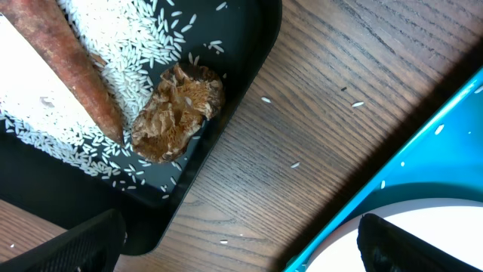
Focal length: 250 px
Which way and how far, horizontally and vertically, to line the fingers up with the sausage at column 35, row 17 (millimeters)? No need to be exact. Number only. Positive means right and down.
(-107, -72)

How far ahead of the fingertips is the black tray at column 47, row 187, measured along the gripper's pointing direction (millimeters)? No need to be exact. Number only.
68

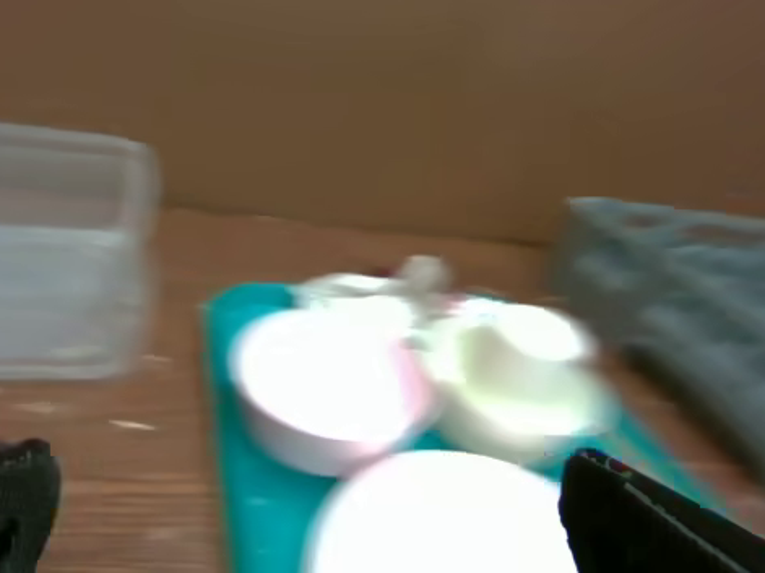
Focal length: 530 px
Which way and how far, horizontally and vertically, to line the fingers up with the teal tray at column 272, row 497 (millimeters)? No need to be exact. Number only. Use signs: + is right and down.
(-21, +162)

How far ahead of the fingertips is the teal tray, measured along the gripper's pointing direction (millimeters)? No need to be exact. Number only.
137

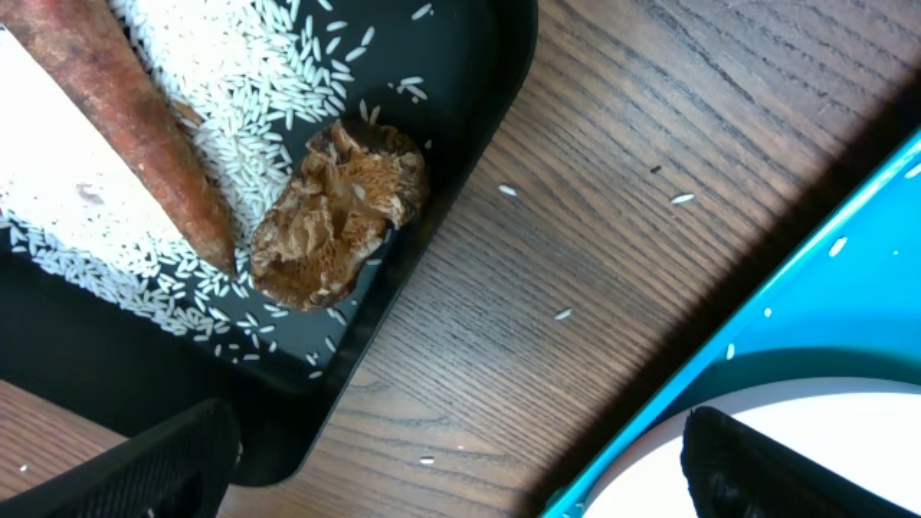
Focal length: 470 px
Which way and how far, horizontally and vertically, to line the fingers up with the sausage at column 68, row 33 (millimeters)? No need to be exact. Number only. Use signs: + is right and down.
(-107, -72)

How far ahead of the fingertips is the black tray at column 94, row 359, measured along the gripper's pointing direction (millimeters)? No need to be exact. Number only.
68

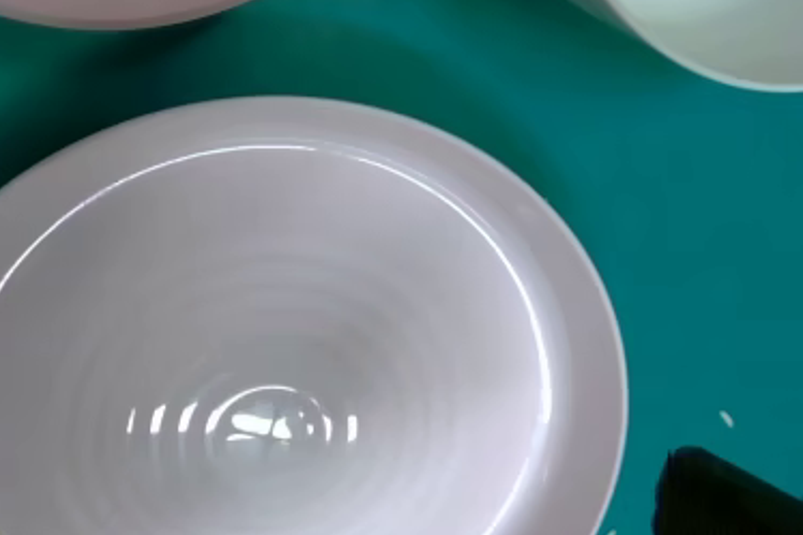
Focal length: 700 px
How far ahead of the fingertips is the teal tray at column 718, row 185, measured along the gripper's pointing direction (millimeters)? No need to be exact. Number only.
109

